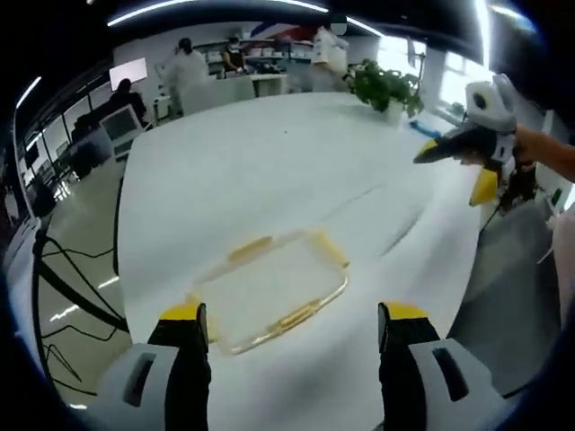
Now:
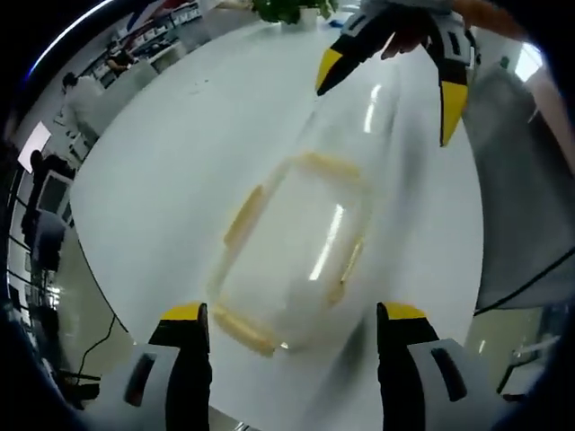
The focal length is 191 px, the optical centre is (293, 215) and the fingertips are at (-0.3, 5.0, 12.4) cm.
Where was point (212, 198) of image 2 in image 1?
[237, 225]
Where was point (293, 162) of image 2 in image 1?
[304, 234]
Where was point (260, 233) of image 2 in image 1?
[252, 266]
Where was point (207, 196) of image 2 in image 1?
[234, 221]
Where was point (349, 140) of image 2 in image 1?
[359, 236]
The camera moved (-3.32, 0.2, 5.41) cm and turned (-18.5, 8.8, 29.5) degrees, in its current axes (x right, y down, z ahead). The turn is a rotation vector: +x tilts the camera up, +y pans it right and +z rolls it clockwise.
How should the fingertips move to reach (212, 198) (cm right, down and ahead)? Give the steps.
Match in image 1: (237, 225)
Lens distortion: too large to triangulate
Estimated depth ~ 20.7 cm
Right of the camera ~ -9.4 cm
Down from the camera ~ -1.9 cm
From the fingertips = (right, down, depth) - fingertips = (-9.4, -1.9, 20.7) - (-0.3, 5.0, 12.4) = (-9.1, -6.9, 8.3) cm
Is that point where the fingertips would close? no
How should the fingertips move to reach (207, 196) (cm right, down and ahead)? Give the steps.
Match in image 1: (234, 221)
Lens distortion: too large to triangulate
Estimated depth ~ 20.9 cm
Right of the camera ~ -10.2 cm
Down from the camera ~ -2.2 cm
From the fingertips = (right, down, depth) - fingertips = (-10.2, -2.2, 20.9) - (-0.3, 5.0, 12.4) = (-9.9, -7.2, 8.5) cm
Is that point where the fingertips would close? no
